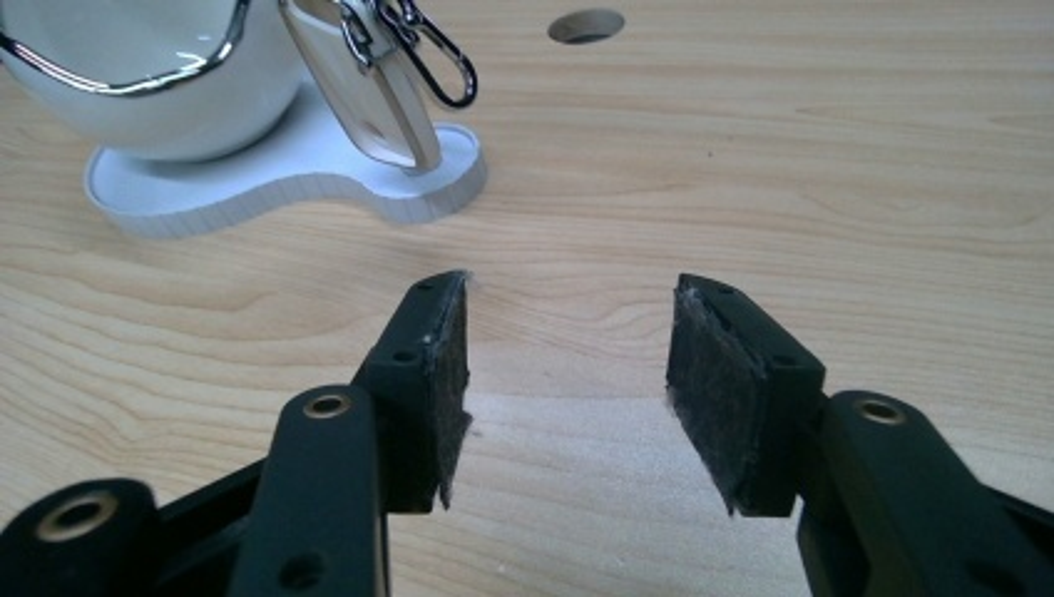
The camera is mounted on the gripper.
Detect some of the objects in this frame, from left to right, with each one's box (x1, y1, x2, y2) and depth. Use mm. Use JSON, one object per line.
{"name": "silver white bowl", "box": [0, 0, 303, 162], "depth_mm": 235}
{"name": "white stand", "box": [85, 82, 487, 239], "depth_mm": 278}

